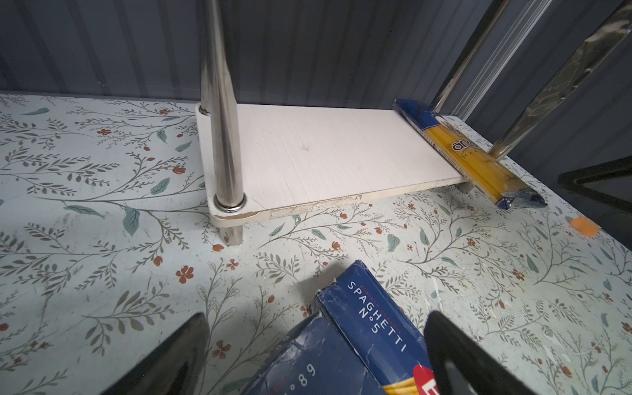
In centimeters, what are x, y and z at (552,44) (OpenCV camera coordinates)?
(62.7, -38.0, 58.8)

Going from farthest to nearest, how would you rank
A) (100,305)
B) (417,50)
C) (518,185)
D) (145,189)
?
1. (417,50)
2. (518,185)
3. (145,189)
4. (100,305)

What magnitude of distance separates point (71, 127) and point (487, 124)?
101.4 cm

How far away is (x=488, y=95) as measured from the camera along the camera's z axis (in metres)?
0.727

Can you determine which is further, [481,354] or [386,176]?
[386,176]

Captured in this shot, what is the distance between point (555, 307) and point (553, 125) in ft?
1.696

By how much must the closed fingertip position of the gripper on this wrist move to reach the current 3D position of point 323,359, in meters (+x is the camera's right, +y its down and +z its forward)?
(0.005, 0.052, 0.056)

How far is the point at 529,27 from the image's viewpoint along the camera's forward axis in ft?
2.029

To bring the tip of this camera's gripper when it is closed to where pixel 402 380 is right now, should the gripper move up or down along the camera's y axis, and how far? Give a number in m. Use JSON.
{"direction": "down", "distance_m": 0.085}

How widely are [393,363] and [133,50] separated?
0.559 m

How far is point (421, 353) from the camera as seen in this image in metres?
0.197

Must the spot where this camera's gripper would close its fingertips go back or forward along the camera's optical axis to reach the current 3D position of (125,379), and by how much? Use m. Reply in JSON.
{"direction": "back", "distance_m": 0.033}

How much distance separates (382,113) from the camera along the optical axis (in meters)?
0.448

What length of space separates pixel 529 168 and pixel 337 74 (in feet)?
2.014

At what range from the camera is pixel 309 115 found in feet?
1.210

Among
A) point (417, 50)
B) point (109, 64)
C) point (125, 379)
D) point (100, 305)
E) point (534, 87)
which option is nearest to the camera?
point (125, 379)

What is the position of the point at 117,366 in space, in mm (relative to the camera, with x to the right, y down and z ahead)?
(-155, 122, 171)

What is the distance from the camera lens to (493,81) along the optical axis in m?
0.710

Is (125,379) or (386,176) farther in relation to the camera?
(386,176)

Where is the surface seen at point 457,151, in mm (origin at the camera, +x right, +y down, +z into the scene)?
(239, -73, 375)

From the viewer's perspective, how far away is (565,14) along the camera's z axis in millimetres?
562

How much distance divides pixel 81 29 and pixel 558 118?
1.030m

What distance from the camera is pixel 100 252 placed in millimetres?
220

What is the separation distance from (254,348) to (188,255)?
4.46 inches

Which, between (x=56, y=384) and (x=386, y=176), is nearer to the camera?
(x=56, y=384)

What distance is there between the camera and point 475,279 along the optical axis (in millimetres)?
315

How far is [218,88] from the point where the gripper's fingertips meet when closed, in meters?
0.133
